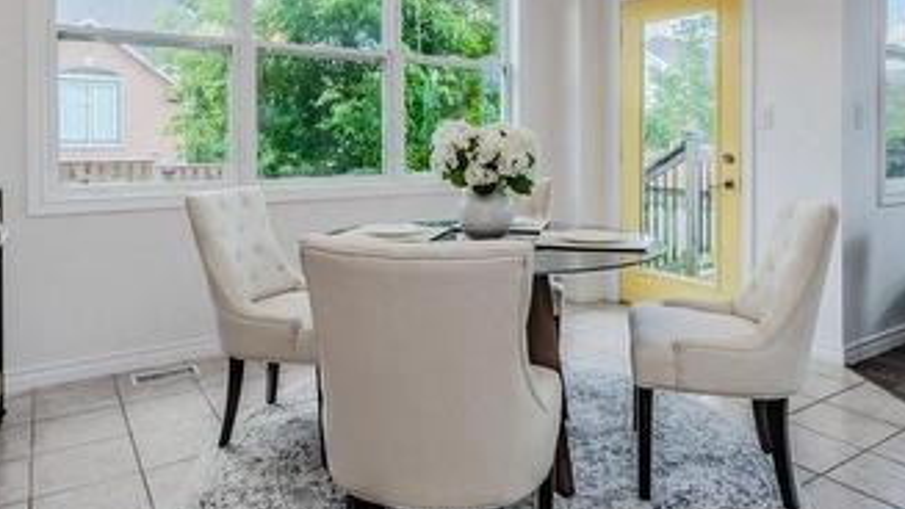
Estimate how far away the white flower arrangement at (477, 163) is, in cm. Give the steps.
Endpoints: (430, 159), (539, 159)
True size ≈ 37.6 cm
Size in the image = 539 − 430 = 109 px
Focal length ≈ 650 px
Distance from the camera = focal length × true size / size in the image = 650 × 37.6 / 109 = 224.2 cm
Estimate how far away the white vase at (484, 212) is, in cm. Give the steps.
Endpoints: (462, 214), (513, 214)
True size ≈ 18.0 cm
Size in the image = 513 − 462 = 51 px
Distance from the camera = focal length × true size / size in the image = 650 × 18.0 / 51 = 229.4 cm
